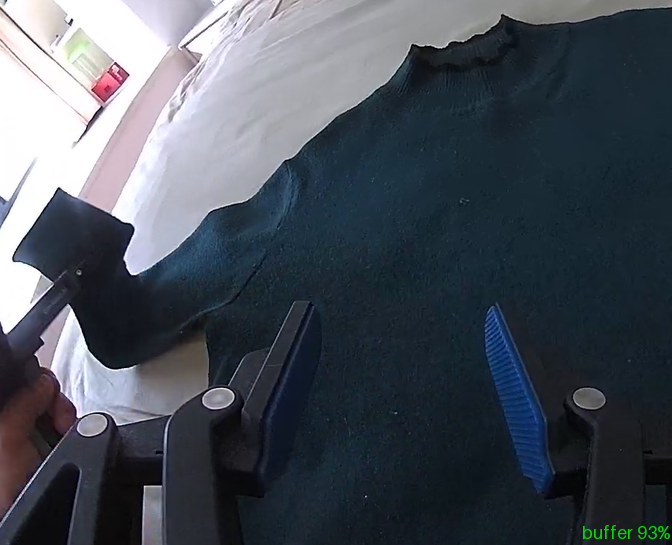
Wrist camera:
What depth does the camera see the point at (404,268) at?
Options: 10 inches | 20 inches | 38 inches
10 inches
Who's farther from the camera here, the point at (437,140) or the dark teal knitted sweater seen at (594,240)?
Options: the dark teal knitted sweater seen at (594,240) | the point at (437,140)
the point at (437,140)
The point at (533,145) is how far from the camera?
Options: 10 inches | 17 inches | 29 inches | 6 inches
10 inches
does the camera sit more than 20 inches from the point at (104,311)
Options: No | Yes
No
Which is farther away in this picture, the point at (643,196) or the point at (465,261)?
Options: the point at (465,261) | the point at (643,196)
the point at (465,261)
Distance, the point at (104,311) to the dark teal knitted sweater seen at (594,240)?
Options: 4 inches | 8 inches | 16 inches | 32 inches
16 inches
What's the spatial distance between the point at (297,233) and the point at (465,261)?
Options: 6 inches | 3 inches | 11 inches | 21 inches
6 inches
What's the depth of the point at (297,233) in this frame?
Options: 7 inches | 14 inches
14 inches
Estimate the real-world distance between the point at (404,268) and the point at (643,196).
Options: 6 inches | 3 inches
6 inches
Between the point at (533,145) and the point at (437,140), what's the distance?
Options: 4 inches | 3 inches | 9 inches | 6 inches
3 inches
